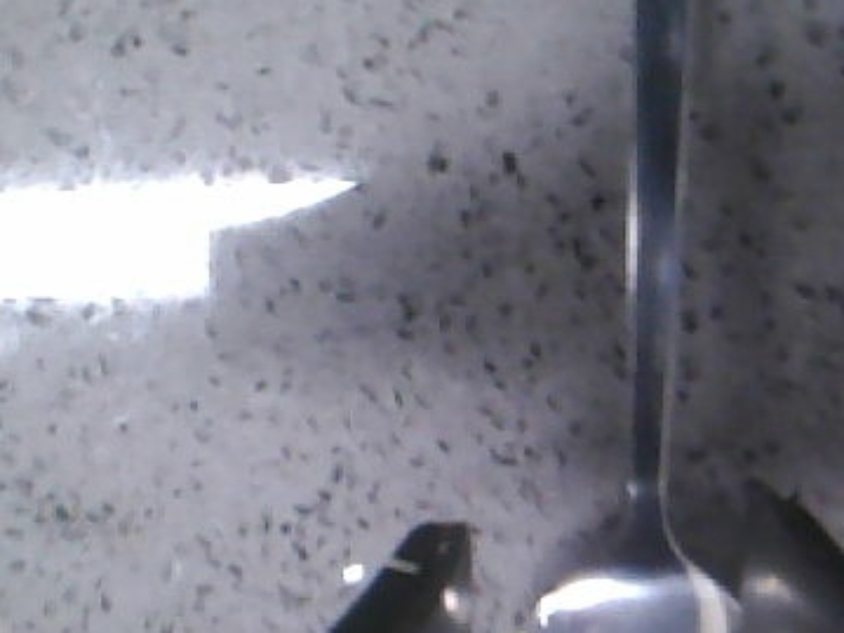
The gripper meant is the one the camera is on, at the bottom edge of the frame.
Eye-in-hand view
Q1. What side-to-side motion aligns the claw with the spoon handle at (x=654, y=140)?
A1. The TCP must translate sideways to align with the spoon handle at (x=654, y=140), by 0.5 centimeters right.

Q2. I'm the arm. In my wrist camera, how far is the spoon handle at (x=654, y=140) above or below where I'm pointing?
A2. In tool coordinates, the vertical delta from the gripper's pointing axis to the spoon handle at (x=654, y=140) is 3.7 centimeters up.

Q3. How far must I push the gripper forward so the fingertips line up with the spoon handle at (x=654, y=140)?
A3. Projected onto the approach axis, the distance from the fingertips to the spoon handle at (x=654, y=140) comes to 4.4 centimeters.

